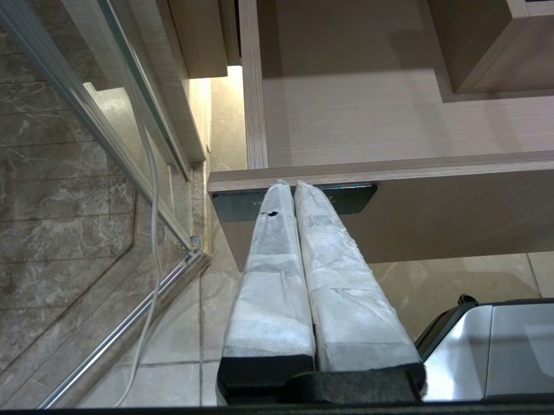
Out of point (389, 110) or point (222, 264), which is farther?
point (222, 264)

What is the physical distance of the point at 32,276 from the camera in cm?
58.9

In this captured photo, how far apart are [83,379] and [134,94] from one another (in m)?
0.429

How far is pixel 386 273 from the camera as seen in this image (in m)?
0.652

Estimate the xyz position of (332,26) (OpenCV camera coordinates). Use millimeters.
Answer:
(73, -245, 511)

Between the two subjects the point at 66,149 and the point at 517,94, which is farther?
the point at 66,149

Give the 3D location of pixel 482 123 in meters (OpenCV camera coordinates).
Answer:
(0.252, -0.103, 0.471)

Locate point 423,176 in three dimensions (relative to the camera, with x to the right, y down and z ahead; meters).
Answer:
(0.086, -0.018, 0.224)

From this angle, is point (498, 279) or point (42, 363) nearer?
point (42, 363)

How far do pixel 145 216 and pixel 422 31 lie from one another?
52.6 cm

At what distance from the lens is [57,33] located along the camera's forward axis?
232 mm

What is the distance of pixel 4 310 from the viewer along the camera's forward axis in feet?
1.856

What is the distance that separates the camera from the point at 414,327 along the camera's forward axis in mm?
634

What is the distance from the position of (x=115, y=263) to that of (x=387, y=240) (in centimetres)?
47.5

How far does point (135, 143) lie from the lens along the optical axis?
370mm

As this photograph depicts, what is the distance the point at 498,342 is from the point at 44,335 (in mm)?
621

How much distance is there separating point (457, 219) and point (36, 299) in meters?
0.618

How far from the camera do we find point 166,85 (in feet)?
1.586

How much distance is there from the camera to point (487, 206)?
274 mm

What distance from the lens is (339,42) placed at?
50.3 centimetres

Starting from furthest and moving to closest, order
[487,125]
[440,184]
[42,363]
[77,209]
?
1. [77,209]
2. [42,363]
3. [487,125]
4. [440,184]

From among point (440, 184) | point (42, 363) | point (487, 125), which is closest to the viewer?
point (440, 184)

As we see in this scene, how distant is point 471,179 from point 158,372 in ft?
1.767
